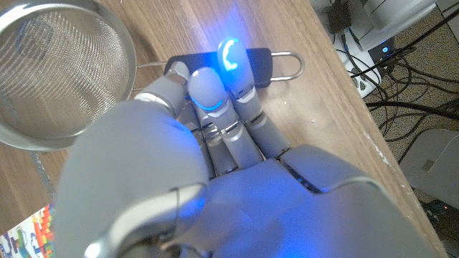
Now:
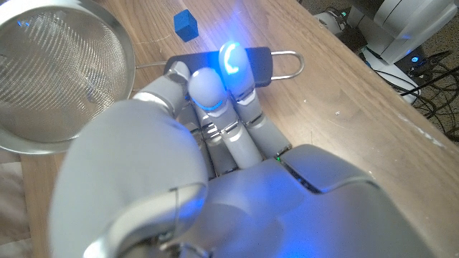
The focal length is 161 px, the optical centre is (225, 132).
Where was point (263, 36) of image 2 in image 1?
[253, 15]
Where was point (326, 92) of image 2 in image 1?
[307, 98]
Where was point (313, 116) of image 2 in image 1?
[291, 120]
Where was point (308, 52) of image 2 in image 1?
[298, 49]
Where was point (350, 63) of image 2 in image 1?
[335, 71]
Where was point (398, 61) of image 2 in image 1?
[372, 49]
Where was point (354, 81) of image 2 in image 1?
[335, 91]
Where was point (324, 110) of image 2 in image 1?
[302, 116]
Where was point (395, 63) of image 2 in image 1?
[369, 51]
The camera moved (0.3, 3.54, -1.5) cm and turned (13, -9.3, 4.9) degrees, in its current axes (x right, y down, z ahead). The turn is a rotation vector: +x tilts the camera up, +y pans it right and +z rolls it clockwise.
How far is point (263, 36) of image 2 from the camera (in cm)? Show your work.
Same point in image 1: (253, 15)
Lens distortion: small, but non-square pixels can throw off triangulation
Estimated depth: about 20.9 cm
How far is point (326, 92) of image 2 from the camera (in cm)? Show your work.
Same point in image 1: (307, 98)
Lens distortion: small
Corrected for the turn = (307, 98) rotated by (-13, 9.3, -4.9) degrees = (338, 125)
Shift in y = 125 - 92 = 33 px
Pixels from centre = 125 - 132 = -7 px
Depth = (focal length * move down - pixels from centre * move ahead) / shift = (161 * 3.54 - (-7) * (-1.5)) / 33 = (569.94 - 10.5) / 33 = 559.44 / 33 = 17.0 cm
